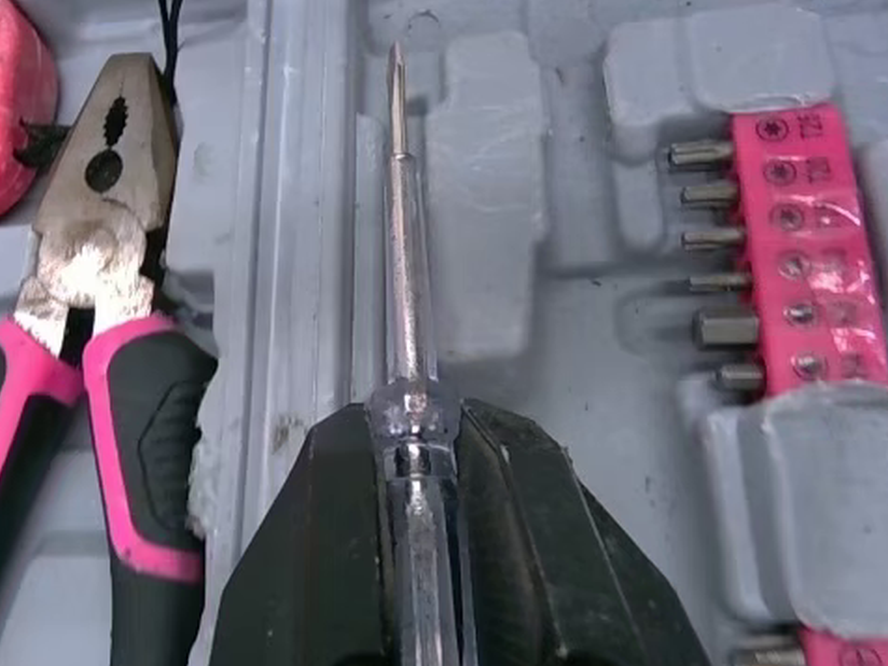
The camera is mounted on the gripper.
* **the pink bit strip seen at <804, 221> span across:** 1.7 centimeters
